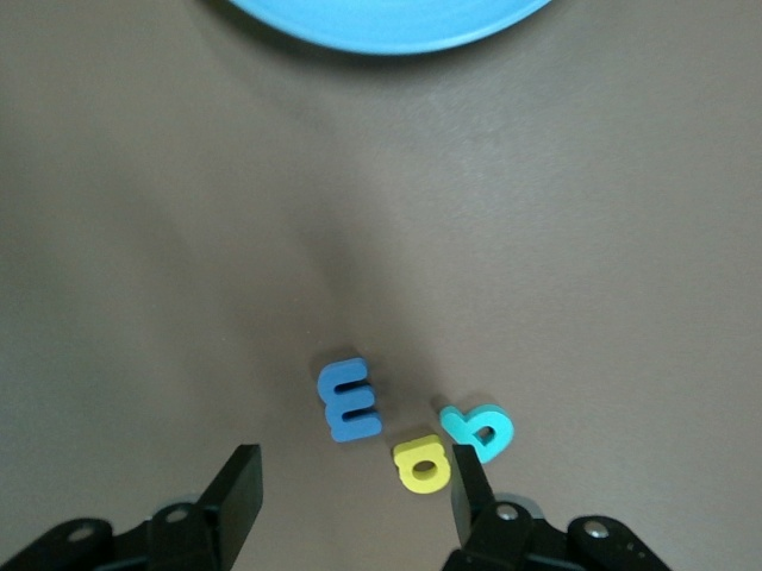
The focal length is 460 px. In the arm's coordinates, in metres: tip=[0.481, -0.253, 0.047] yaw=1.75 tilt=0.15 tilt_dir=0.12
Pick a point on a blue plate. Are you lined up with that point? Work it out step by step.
Blue plate: at (363, 26)
Spot straight below the gripper: (362, 404)
Error right in the picture ≈ 0.005 m
Error up in the picture ≈ 0.153 m
Picture right, in the arm's axes = (cos(yaw), sin(yaw)) = (cos(1.75), sin(1.75)) = (-0.178, 0.984)
Picture up, in the arm's axes = (-sin(yaw), cos(yaw)) = (-0.984, -0.178)
Move = error right · picture right + error up · picture up = 0.005 · (-0.178, 0.984) + 0.153 · (-0.984, -0.178) = (-0.151, -0.022) m
New position = tip + move = (0.481, -0.253) + (-0.151, -0.022) = (0.330, -0.275) m
Distance to move = √((-0.151)² + (-0.022)²) = 0.153 m
Lined up (within 0.02 m)? 0.153 ≥ 0.02, so no
